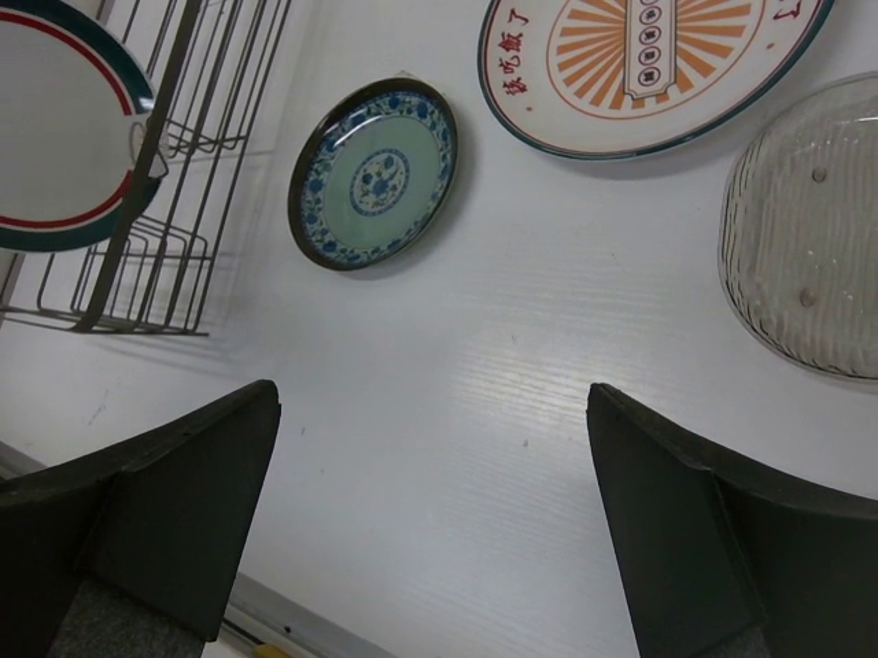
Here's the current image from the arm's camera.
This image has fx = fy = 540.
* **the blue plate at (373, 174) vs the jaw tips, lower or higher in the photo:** higher
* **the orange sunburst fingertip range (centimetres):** 27.4
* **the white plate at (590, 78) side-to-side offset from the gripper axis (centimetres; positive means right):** 9.0
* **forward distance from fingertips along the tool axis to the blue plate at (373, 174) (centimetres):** 26.4
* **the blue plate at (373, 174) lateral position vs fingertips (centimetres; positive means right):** -5.4
